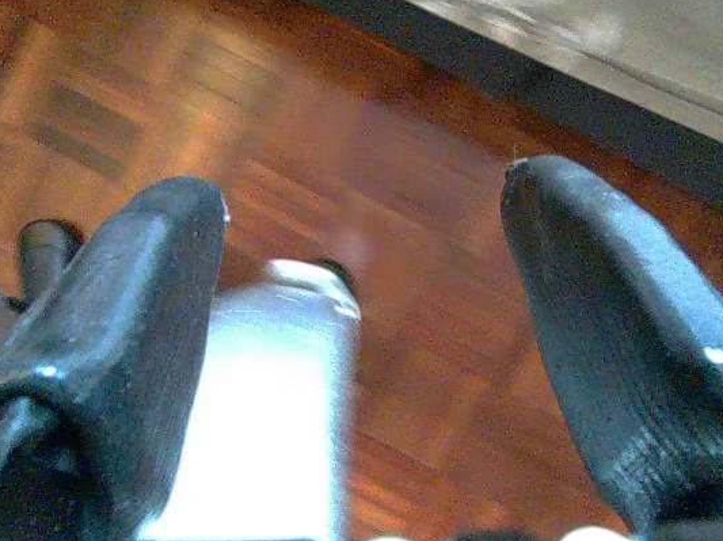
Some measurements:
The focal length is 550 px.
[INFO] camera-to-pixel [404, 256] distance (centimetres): 65.8
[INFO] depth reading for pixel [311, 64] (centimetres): 62.2
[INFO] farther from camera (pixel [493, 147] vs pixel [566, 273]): pixel [493, 147]
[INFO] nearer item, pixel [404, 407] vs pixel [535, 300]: pixel [535, 300]
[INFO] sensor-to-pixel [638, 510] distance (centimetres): 6.5
